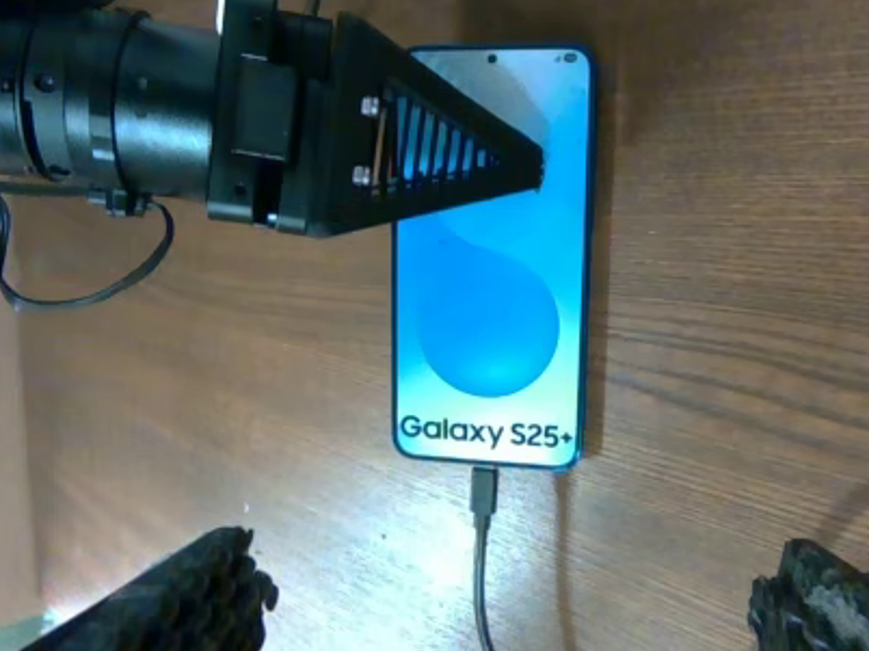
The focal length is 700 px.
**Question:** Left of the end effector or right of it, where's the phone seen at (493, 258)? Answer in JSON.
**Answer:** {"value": "left"}

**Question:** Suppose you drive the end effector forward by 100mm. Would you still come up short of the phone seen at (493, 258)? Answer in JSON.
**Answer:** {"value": true}

